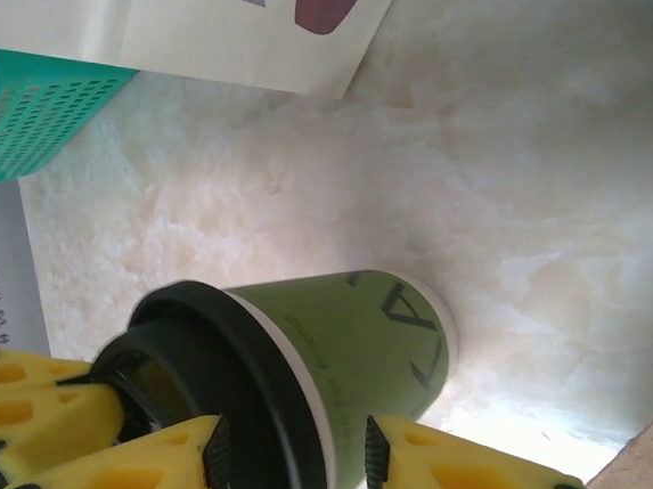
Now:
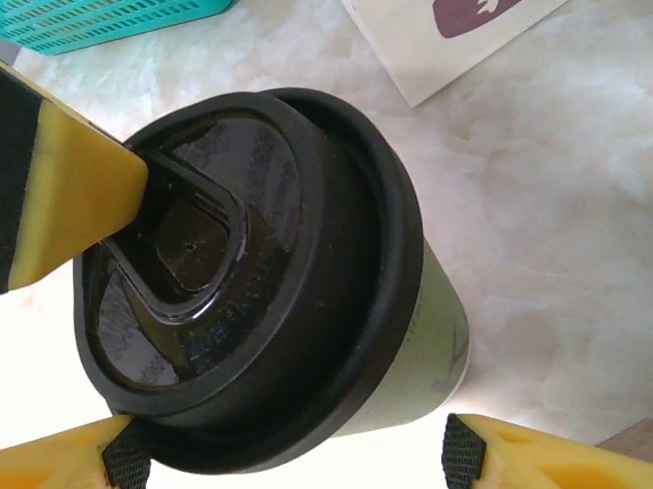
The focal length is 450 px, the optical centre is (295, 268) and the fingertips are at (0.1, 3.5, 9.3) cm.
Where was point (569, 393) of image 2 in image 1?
[618, 335]
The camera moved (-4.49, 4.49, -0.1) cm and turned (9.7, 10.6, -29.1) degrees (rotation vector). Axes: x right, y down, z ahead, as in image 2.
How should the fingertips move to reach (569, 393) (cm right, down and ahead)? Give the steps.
Match in image 1: (618, 335)
Lens distortion: small
With the camera's turn undone = (618, 335) rotated by (-9.7, -10.6, 29.1) degrees = (438, 529)
Shift in y = 529 − 393 = 136 px
Pixels from centre = 529 − 268 = 261 px
Depth = (focal length × move down − pixels from centre × move ahead) ÷ shift = (450 × 4.49 − 261 × (-0.1)) ÷ 136 = (2020.5 − (-26.1)) ÷ 136 = 2046.6 ÷ 136 = 15.0 cm
Right of the camera = (x − centre x) × depth ÷ focal length = (569 − 295) × 15.0 ÷ 450 = 9.1 cm
Down from the camera = (y − centre y) × depth ÷ focal length = (393 − 268) × 15.0 ÷ 450 = 4.2 cm
Offset = (right, down, depth) − fingertips = (9.1, 4.2, 15.0) − (0.1, 3.5, 9.3) = (9.0, 0.7, 5.7) cm
If I closed now, would that point be between the fingertips? no
